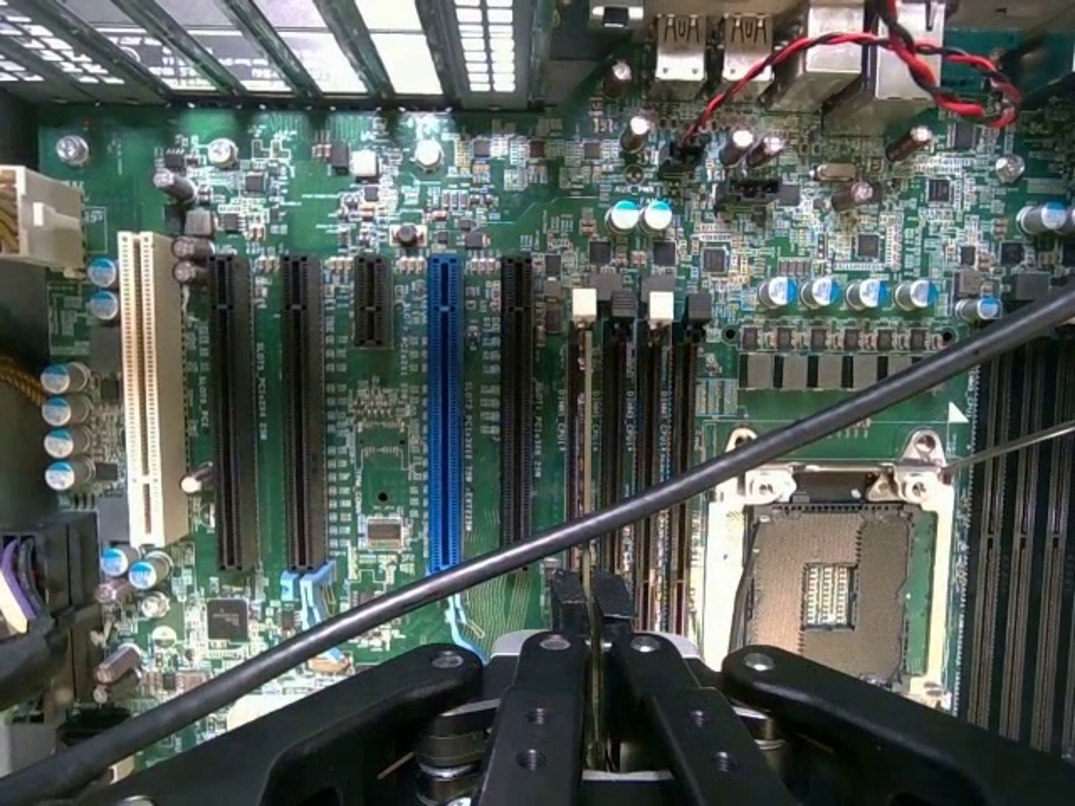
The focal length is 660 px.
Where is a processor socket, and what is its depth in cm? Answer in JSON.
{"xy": [832, 596], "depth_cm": 20.1}
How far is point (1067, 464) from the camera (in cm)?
20.0
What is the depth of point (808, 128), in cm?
19.1
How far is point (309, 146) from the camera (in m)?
0.188
